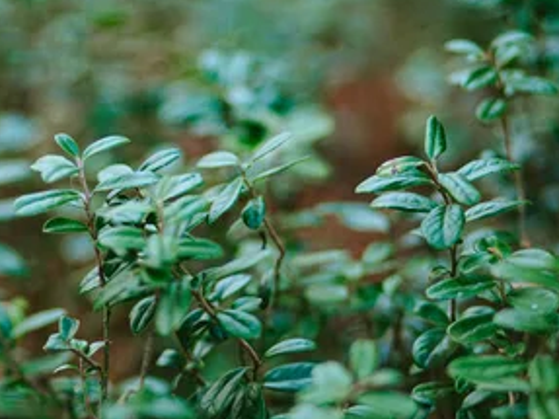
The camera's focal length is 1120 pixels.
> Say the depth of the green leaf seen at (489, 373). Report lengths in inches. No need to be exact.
12 inches
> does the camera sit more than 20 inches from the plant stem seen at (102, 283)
no
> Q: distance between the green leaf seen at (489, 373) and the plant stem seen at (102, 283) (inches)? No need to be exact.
4 inches
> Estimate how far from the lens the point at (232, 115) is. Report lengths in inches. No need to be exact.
17 inches
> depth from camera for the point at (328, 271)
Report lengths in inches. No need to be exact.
16 inches
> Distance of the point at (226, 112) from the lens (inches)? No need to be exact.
17 inches
